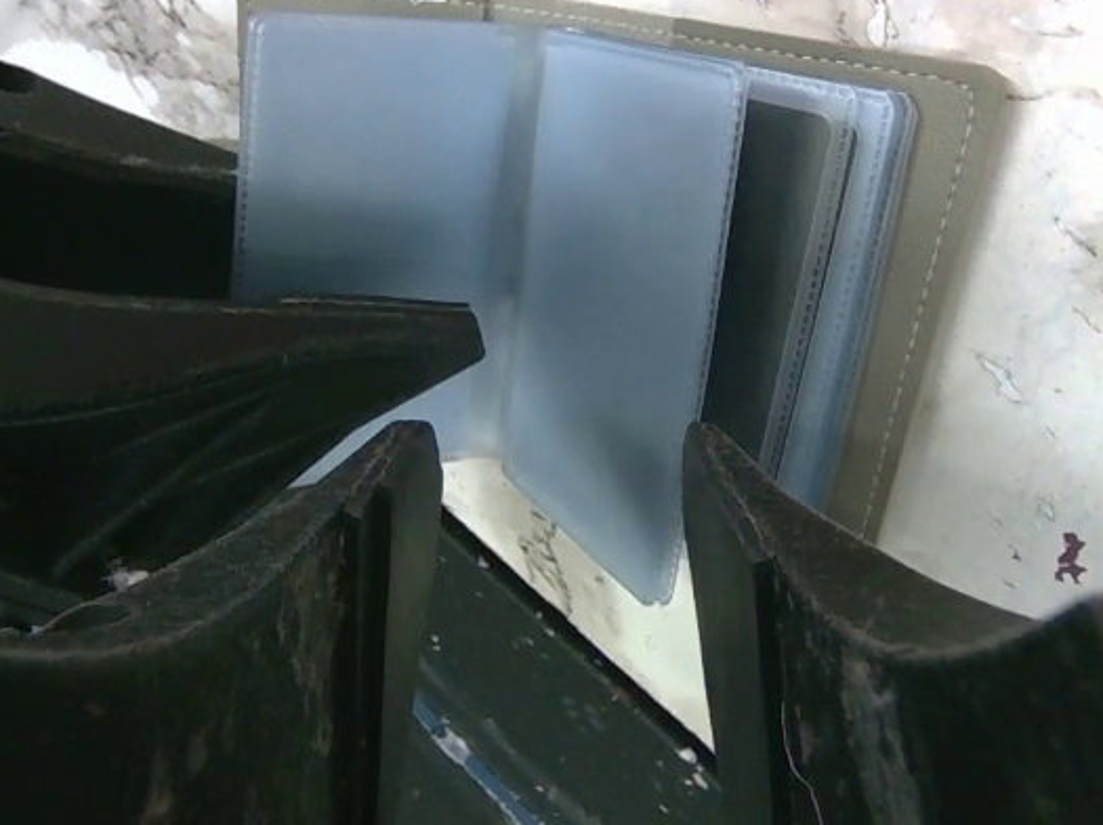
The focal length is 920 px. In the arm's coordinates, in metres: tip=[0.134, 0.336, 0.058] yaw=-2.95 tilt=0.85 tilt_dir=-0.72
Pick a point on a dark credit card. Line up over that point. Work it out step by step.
Dark credit card: at (774, 267)
Where the gripper would land: (636, 403)
Offset right in the image: about 0.021 m
Offset up in the image: about 0.025 m
Image right, in the arm's axes = (cos(yaw), sin(yaw)) = (cos(-2.95), sin(-2.95)) = (-0.982, -0.190)
Image up, in the arm's axes = (-sin(yaw), cos(yaw)) = (0.190, -0.982)
Move = offset right * image right + offset up * image up = 0.021 * (-0.982, -0.190) + 0.025 * (0.190, -0.982) = (-0.016, -0.029) m
Target = tip + move = (0.134, 0.336) + (-0.016, -0.029) = (0.118, 0.307) m
Length of the move = sqrt((-0.016)^2 + (-0.029)^2) = 0.033 m
Lined up before moving (within 0.02 m)? 0.033 >= 0.02, so no
